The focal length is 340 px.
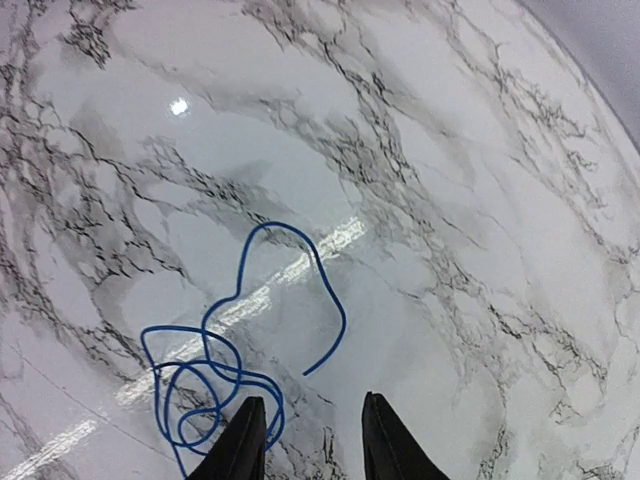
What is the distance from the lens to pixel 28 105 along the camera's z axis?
6.76 inches

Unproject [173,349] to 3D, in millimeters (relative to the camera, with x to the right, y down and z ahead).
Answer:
(-68, 55, 154)

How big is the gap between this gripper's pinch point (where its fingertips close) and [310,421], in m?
0.07

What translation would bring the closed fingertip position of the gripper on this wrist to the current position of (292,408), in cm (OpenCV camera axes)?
(-1.0, 3.1, 6.0)

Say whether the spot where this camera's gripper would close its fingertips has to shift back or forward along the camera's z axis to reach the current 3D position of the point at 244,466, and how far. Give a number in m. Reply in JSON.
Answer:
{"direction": "back", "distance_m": 0.025}

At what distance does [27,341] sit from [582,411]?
352 millimetres

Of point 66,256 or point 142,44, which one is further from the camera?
point 142,44

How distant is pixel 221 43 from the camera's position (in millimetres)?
187

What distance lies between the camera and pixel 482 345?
165mm

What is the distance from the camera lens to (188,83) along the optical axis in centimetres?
18.0

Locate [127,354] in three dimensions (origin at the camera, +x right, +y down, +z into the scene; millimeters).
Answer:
(-94, 60, 152)

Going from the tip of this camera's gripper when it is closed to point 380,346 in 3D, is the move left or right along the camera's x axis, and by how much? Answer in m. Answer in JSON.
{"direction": "right", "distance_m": 0.033}

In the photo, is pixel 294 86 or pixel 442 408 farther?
pixel 294 86

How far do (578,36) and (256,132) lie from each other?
0.31 meters

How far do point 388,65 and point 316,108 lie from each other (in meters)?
0.06

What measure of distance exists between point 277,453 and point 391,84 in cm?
21.3

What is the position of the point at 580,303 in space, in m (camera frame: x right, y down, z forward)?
(0.174, 0.043, 0.174)

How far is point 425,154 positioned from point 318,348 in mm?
118

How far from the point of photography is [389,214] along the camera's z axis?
17.4cm

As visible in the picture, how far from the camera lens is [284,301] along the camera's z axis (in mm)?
163

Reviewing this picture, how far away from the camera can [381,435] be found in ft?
0.24

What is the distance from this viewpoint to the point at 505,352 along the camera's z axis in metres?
0.17

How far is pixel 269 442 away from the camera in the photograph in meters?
0.15

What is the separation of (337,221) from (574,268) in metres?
0.16

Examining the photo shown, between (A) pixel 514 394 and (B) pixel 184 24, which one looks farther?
(B) pixel 184 24
